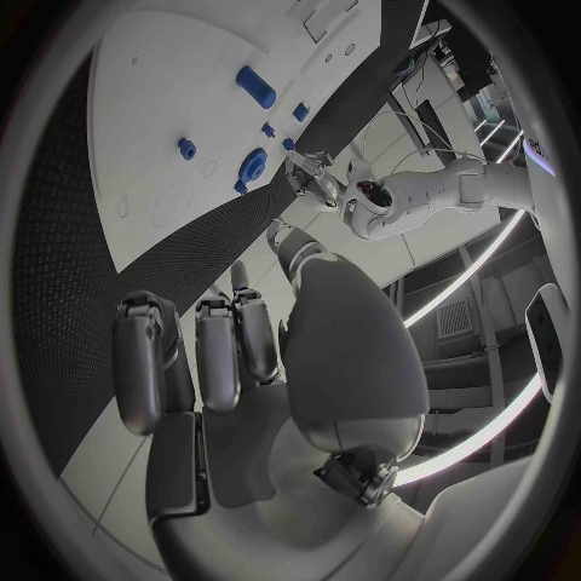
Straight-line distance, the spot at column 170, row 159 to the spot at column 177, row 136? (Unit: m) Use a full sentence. Between the spot at column 170, row 159 and the spot at column 177, row 136, the distance is 0.022 meters.
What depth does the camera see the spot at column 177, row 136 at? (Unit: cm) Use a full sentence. Looking through the camera, the spot at column 177, row 136 is about 10.1 centimeters away.
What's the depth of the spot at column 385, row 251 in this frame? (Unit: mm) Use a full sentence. Measured from the camera, the spot at column 385, row 251 is 988 millimeters away.
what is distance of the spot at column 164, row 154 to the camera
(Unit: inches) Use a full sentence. Along the camera's viewing axis, the spot at column 164, row 154 is 4.1 inches out.
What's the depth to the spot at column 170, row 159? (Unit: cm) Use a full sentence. The range from the camera to the spot at column 170, row 159 is 11.4 centimeters.
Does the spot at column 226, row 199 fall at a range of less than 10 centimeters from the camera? no
